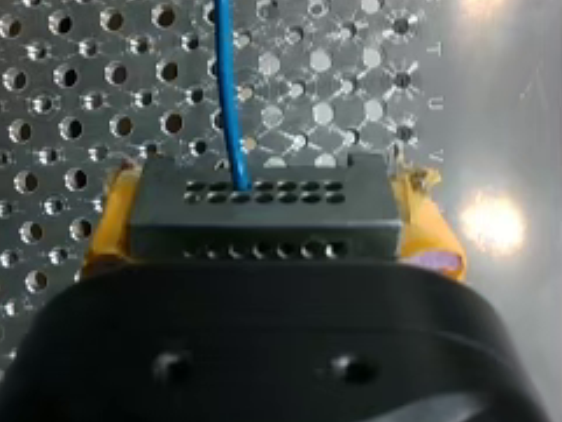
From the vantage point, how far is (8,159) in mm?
275

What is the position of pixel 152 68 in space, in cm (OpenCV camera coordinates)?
(-5.0, -5.6, 27.4)

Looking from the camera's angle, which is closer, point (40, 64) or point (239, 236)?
point (239, 236)

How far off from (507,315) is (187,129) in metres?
0.15

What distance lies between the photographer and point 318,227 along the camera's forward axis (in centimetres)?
11.5

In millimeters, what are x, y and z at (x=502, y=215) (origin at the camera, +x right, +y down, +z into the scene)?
(87, 2, 283)

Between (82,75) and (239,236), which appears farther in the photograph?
(82,75)

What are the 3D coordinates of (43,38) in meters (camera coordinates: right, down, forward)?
(-0.093, -0.067, 0.271)

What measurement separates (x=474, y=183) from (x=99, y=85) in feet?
0.50

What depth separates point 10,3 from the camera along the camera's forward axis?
270 millimetres

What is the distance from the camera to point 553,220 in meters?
0.28

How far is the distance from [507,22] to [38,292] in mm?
212

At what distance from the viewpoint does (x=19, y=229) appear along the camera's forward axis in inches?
10.89

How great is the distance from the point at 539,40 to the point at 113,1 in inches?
6.47

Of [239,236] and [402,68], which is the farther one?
[402,68]

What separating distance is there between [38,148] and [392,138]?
0.460ft

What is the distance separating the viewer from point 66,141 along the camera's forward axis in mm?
275

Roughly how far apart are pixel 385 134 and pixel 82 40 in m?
0.12

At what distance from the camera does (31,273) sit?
27.9 cm

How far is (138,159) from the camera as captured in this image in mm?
274

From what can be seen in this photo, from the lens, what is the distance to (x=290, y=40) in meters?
0.28
